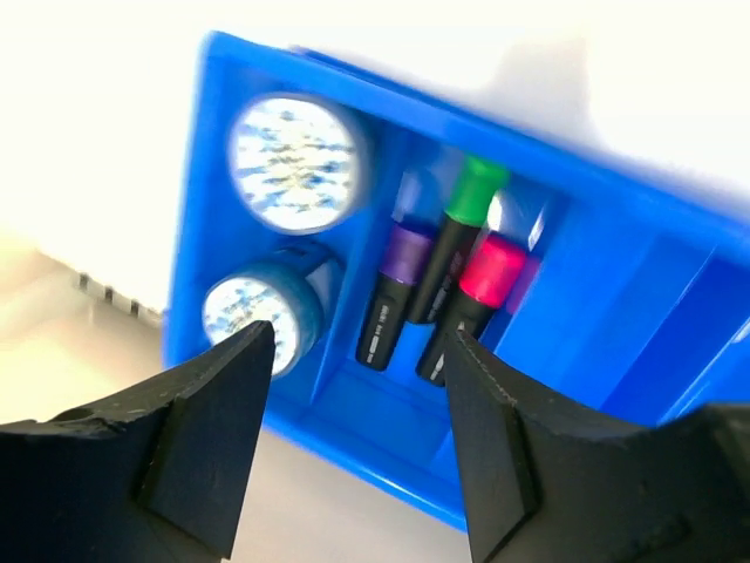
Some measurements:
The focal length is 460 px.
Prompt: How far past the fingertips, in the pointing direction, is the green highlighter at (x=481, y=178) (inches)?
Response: The approach depth from the fingertips to the green highlighter at (x=481, y=178) is about 4.3 inches.

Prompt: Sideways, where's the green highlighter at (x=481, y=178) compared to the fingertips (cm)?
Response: Centering the tool tip on the green highlighter at (x=481, y=178) calls for a sideways translation of 5.9 centimetres right.

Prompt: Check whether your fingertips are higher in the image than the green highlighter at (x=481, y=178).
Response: No.

